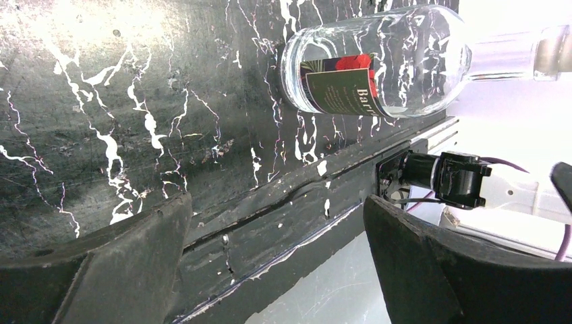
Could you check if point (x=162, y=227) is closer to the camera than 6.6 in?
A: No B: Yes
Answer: B: Yes
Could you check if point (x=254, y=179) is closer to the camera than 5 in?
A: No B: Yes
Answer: A: No
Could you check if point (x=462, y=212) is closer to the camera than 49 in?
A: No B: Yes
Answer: B: Yes
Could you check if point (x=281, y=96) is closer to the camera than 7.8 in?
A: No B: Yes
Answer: A: No
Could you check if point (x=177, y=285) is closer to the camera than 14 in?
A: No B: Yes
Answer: B: Yes
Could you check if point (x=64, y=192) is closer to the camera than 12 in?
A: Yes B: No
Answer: A: Yes
